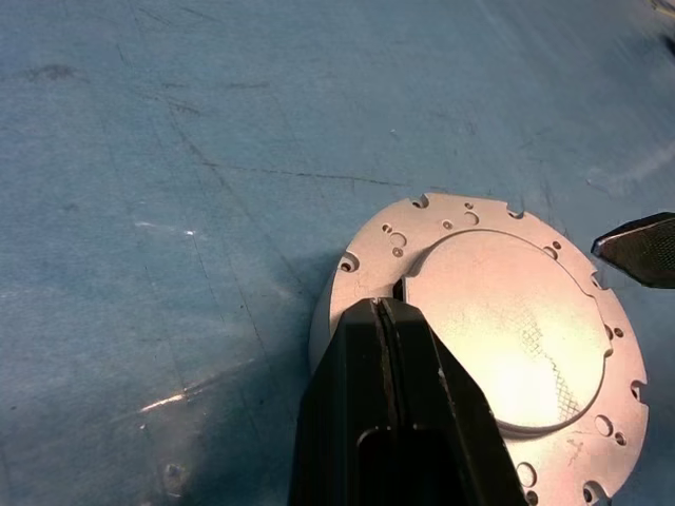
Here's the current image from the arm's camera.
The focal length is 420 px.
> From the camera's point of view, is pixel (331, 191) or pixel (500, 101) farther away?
pixel (500, 101)
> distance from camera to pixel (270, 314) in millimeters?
139 mm
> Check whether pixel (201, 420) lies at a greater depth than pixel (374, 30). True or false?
false
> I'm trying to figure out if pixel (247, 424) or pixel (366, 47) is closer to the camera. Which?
pixel (247, 424)
